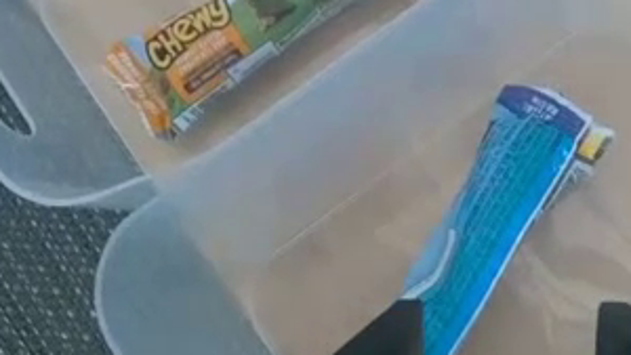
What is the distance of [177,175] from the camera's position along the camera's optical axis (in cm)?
27.3

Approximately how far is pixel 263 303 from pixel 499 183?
98 millimetres

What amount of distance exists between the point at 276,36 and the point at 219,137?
0.153 ft

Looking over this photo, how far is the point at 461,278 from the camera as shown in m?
0.208

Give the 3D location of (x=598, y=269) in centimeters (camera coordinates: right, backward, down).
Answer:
(10.1, -22.8, 3.3)

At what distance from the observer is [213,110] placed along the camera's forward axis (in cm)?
27.4

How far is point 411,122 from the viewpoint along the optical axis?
0.258 meters

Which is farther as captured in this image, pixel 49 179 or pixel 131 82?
pixel 131 82

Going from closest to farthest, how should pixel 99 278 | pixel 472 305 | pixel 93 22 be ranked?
pixel 99 278 → pixel 472 305 → pixel 93 22

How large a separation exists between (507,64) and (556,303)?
93mm

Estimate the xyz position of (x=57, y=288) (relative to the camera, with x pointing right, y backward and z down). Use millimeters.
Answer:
(-95, -272, 43)

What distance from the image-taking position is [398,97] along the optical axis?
10.33 inches

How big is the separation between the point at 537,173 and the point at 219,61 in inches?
4.67

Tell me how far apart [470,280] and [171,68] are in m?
0.130

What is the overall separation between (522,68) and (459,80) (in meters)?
0.025

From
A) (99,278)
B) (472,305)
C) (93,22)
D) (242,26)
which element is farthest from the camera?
(93,22)

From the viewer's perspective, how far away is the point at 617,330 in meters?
0.089

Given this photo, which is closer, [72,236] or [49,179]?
[49,179]

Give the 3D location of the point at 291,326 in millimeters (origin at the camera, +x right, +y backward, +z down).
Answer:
(-8, -248, 54)

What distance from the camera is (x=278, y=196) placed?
26.2cm

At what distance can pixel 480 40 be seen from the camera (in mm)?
261

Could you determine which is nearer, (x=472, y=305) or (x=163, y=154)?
(x=472, y=305)

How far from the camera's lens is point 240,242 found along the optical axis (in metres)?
0.261
